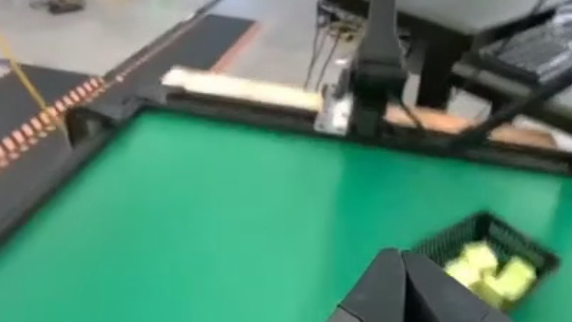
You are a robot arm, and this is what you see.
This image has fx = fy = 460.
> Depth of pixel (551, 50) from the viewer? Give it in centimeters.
94.4 cm.
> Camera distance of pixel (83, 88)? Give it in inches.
Around 107.9 in.
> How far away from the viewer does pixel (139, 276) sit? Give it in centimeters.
I'd say 50.0 cm.
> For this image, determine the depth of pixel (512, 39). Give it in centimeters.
Pixel (512, 39) sits about 98.9 cm away.
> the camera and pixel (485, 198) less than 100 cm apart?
Yep.
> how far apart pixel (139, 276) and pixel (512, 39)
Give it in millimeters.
About 907 mm, straight-line.
